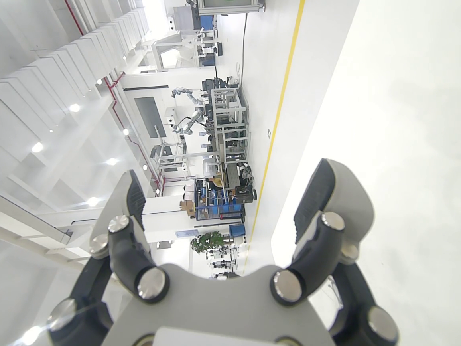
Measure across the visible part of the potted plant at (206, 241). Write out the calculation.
Actual span ~ 112.0 cm
Edges: (191, 247), (223, 236)
Apparent span = sqrt((223 - 191)**2 + (247 - 236)**2) = 34 px
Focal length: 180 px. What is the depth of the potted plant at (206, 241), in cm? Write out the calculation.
Depth = focal length * actual span / apparent span = 180 * 112.0 / 34 = 592.9 cm
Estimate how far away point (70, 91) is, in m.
4.020
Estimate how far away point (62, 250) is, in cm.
512.8
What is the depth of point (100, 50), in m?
4.704
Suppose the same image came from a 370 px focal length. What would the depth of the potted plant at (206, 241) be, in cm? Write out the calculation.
Depth = focal length * actual span / apparent span = 370 * 112.0 / 34 = 1218.8 cm
